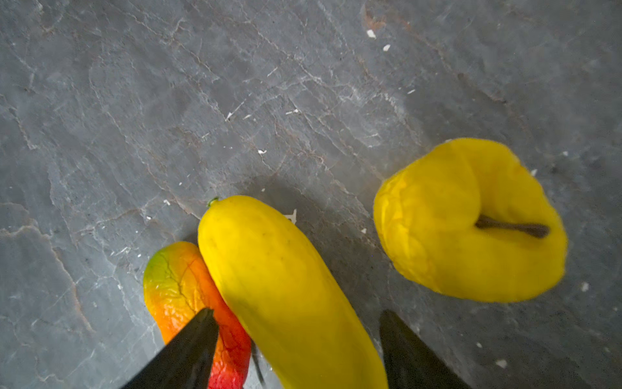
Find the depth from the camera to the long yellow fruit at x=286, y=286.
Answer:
9.4 cm
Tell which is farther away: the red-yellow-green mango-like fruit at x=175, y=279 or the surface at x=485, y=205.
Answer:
the red-yellow-green mango-like fruit at x=175, y=279
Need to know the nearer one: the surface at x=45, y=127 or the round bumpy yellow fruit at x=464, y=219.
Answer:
the round bumpy yellow fruit at x=464, y=219
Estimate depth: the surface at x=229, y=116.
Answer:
14.9 cm
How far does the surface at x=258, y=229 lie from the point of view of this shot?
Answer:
10.2 cm
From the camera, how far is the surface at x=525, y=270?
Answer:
7.9 cm
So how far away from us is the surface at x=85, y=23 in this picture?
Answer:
15.7 cm
